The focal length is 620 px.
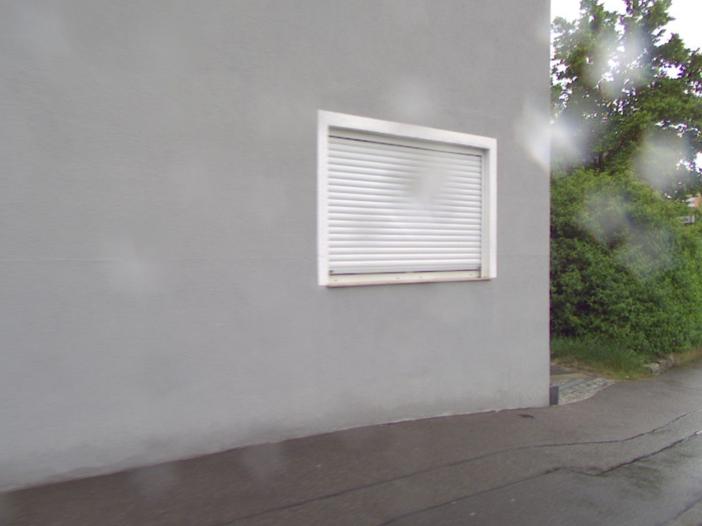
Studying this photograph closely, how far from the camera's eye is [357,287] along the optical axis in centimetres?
526

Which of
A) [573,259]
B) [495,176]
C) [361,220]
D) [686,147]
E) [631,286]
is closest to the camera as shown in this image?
[361,220]

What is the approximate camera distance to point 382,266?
5552 mm

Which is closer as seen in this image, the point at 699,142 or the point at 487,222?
the point at 487,222

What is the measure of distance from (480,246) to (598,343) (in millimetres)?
4781

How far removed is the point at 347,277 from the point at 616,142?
15.6 meters

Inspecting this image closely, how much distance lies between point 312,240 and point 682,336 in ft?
27.3

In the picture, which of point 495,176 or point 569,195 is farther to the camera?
point 569,195

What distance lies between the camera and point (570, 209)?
37.9 feet

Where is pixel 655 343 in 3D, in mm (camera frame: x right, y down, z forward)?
(4903, 1254, 10464)

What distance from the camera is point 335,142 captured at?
17.2ft

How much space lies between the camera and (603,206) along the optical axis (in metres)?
11.7

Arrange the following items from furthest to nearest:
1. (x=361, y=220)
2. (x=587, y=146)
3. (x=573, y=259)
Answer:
1. (x=587, y=146)
2. (x=573, y=259)
3. (x=361, y=220)

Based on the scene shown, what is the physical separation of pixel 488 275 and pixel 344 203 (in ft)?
6.19

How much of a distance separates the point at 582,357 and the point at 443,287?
5024mm

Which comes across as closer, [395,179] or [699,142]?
[395,179]

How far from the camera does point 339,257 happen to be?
5.27 m

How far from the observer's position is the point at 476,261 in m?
6.37

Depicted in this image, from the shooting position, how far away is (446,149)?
607cm

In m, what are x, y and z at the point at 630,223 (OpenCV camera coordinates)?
(5.10, -0.69, 11.87)

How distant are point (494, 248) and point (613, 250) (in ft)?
18.5

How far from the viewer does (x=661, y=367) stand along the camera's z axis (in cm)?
986

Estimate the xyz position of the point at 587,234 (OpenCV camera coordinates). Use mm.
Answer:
(4147, -476, 11350)
